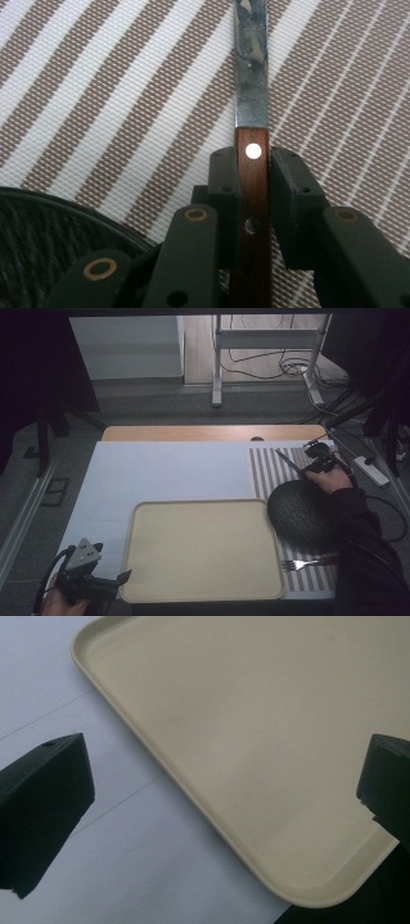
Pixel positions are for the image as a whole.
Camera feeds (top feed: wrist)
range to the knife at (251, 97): 9 centimeters
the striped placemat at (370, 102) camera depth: 11 centimeters
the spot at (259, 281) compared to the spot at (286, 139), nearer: the spot at (259, 281)
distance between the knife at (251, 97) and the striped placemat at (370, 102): 6 centimeters
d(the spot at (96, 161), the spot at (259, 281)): 8 centimeters
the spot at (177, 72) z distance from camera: 12 centimeters
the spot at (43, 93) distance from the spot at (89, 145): 3 centimeters
